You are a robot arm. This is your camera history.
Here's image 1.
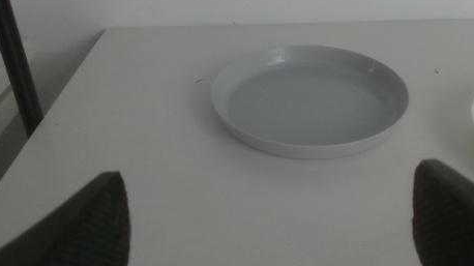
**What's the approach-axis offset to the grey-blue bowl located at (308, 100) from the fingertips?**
Roughly 33.0 cm

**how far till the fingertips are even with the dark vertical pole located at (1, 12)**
Roughly 29.8 cm

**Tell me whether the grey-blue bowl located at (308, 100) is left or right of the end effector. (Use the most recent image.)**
Right

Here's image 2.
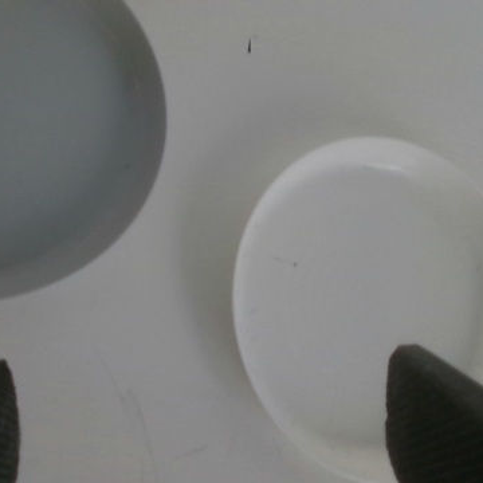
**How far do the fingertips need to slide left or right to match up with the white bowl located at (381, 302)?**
Right by 10.7 cm

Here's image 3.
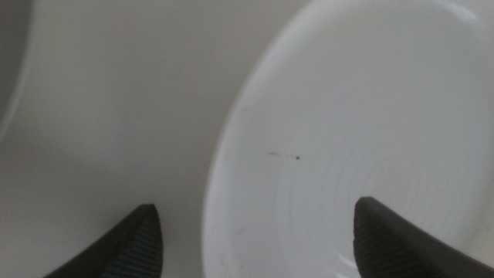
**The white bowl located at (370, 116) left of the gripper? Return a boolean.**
False

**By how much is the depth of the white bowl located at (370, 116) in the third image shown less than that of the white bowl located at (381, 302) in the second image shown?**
19.9 cm

